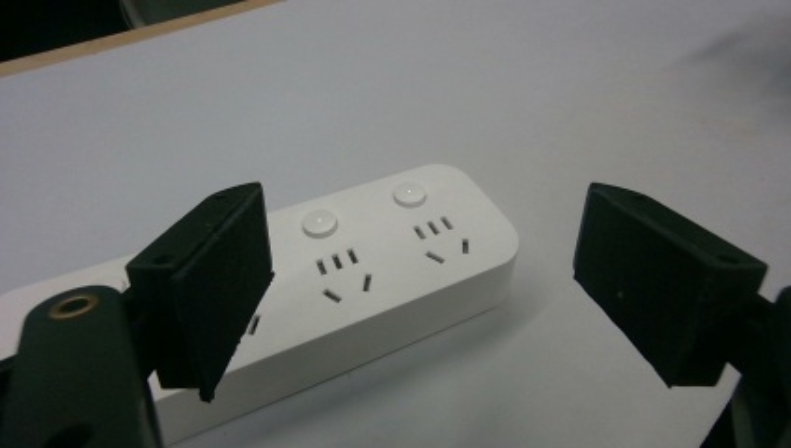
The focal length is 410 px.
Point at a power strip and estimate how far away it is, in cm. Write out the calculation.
Location: (394, 251)
Endpoints: (288, 208), (353, 366)
Size in the image = √((353 - 288)² + (366 - 208)²) = 171 px
Physical size ≈ 7.2 cm
Distance from the camera = focal length · physical size / size in the image = 410 · 7.2 / 171 = 17.3 cm
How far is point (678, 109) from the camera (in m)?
0.29
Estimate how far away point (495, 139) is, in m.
0.27
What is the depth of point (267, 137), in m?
0.28
